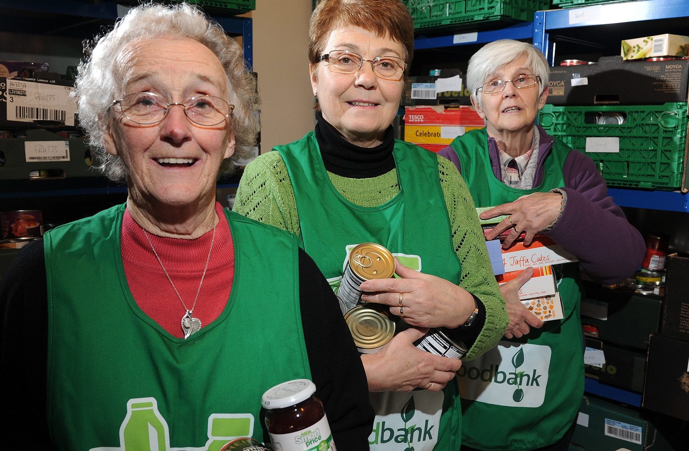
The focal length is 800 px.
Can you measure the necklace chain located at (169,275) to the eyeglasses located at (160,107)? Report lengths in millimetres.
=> ~203 millimetres
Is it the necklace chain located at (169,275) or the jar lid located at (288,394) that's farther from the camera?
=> the necklace chain
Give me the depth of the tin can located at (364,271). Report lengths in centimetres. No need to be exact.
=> ~106 centimetres
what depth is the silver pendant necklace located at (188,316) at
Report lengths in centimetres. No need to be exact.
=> ~95 centimetres
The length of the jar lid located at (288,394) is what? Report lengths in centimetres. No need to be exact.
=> ~6 centimetres
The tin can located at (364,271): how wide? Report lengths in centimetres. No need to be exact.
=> ~6 centimetres
